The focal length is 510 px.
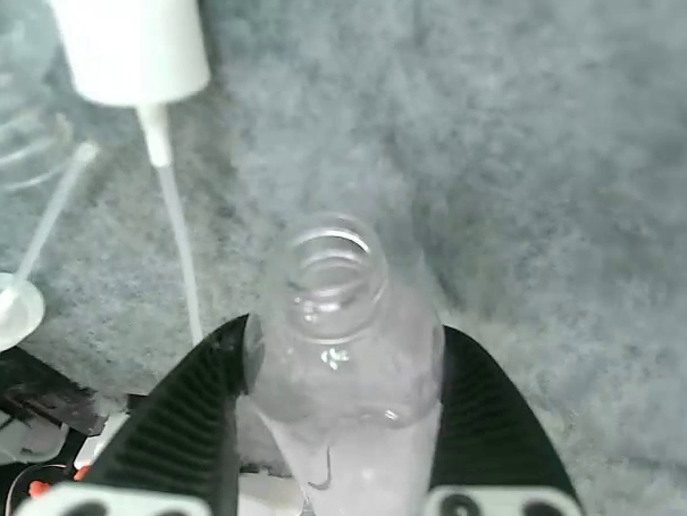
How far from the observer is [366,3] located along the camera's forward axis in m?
0.095

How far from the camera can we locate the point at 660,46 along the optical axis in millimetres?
92

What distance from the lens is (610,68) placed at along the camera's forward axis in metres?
0.096

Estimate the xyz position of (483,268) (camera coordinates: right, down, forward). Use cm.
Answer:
(3.7, 0.3, 13.4)

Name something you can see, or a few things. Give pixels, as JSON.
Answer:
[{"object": "clear bottle", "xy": [342, 368]}]

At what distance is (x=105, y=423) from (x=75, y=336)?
0.209 feet

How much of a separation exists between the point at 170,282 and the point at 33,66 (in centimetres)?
6.7

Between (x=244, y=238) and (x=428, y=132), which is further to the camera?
(x=244, y=238)

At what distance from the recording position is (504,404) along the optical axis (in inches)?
3.95

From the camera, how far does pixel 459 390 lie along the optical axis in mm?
105

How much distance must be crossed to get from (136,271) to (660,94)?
140 mm

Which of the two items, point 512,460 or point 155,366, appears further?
point 155,366

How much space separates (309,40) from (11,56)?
2.67 inches

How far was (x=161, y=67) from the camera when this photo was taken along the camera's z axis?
0.294 ft

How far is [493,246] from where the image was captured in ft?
0.422

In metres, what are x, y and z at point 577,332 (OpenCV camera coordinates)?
(0.066, 0.021, 0.145)

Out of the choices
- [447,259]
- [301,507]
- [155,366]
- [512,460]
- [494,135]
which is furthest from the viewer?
[301,507]

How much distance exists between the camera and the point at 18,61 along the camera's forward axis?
0.115 meters
